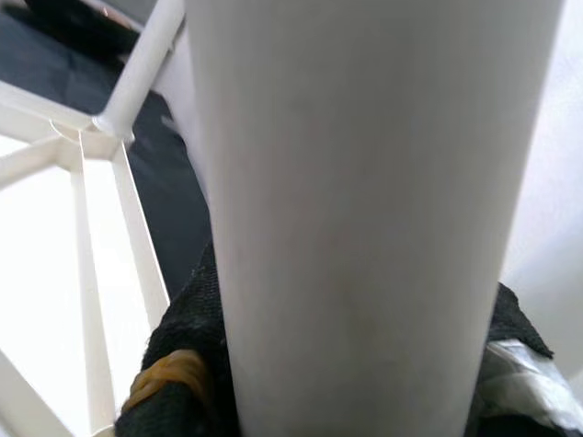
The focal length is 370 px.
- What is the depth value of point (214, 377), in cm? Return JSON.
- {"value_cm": 5.9}
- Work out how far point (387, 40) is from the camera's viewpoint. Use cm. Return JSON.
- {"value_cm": 3.9}
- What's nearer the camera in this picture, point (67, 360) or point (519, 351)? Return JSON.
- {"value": "point (519, 351)"}
